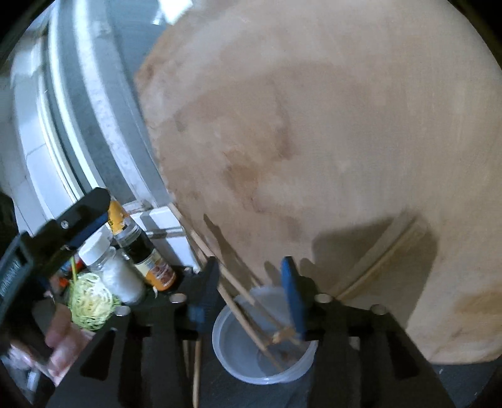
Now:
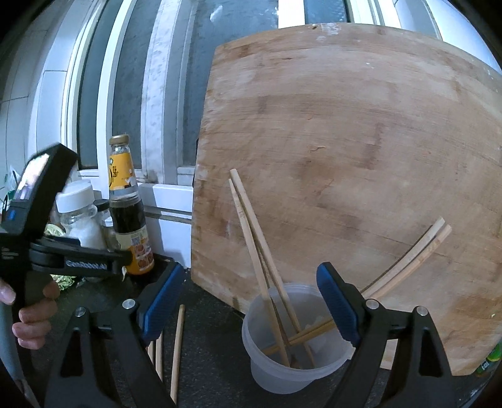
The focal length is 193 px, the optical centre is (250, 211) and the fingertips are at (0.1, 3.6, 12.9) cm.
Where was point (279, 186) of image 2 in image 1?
[221, 197]
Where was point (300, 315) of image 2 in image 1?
[279, 314]
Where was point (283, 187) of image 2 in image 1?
[224, 198]
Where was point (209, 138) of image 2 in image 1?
[163, 165]
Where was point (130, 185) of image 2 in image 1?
[126, 225]
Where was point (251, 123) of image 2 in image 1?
[180, 142]
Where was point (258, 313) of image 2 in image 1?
[231, 321]
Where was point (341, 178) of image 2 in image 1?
[265, 177]
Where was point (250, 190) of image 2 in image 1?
[205, 204]
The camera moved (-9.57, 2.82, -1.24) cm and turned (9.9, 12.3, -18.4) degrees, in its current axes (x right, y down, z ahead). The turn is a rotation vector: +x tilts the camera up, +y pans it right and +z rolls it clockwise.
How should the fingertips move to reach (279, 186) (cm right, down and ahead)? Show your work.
Same point in image 1: (221, 197)
Lens distortion: small
With the camera's turn undone = (221, 197) rotated by (-9.9, -12.3, 18.4) degrees = (178, 214)
Parallax in x = 178 - 279 = -101 px
Pixels from centre = 178 - 250 = -72 px
Depth = (focal length * move right - pixels from centre * move ahead) / parallax = (193 * (-9.57) - (-72) * (-1.24)) / (-101) = (-1847.01 - 89.28) / (-101) = -1936.29 / (-101) = 19.2 cm
Right of the camera = (x - centre x) * depth / focal length = (279 - 250) * 19.2 / 193 = 2.9 cm
Down from the camera = (y - centre y) * depth / focal length = (186 - 211) * 19.2 / 193 = -2.5 cm
Offset = (right, down, depth) - fingertips = (2.9, -2.5, 19.2) - (0.1, 3.6, 12.9) = (2.8, -6.1, 6.3) cm
Between the fingers? no
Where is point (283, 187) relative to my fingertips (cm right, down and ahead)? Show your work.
Same point in image 1: (224, 198)
Lens distortion: small
With the camera's turn undone = (224, 198) rotated by (-9.9, -12.3, 18.4) degrees = (181, 216)
Parallax in x = 181 - 283 = -102 px
Pixels from centre = 181 - 250 = -69 px
Depth = (focal length * move right - pixels from centre * move ahead) / parallax = (193 * (-9.57) - (-69) * (-1.24)) / (-102) = (-1847.01 - 85.56) / (-102) = -1932.57 / (-102) = 18.9 cm
Right of the camera = (x - centre x) * depth / focal length = (283 - 250) * 18.9 / 193 = 3.2 cm
Down from the camera = (y - centre y) * depth / focal length = (187 - 211) * 18.9 / 193 = -2.4 cm
Offset = (right, down, depth) - fingertips = (3.2, -2.4, 18.9) - (0.1, 3.6, 12.9) = (3.1, -6.0, 6.0) cm
Between the fingers? no
